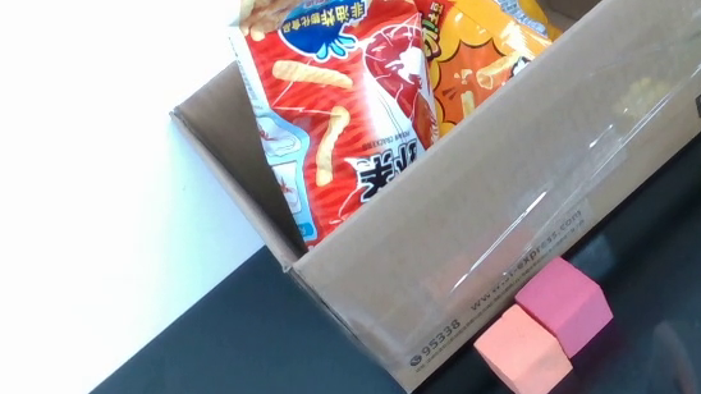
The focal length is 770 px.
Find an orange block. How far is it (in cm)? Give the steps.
Location: (527, 357)
Opposite edges: (493, 323), (554, 385)
Span in the image = sqrt((554 - 493)^2 + (385 - 323)^2) = 87 px
Actual span: about 5.0 cm
Distance = focal length * actual span / span in the image = 770 * 5.0 / 87 = 44.3 cm
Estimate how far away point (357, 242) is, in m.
0.402
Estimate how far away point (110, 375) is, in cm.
63.1
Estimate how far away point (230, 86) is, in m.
0.564
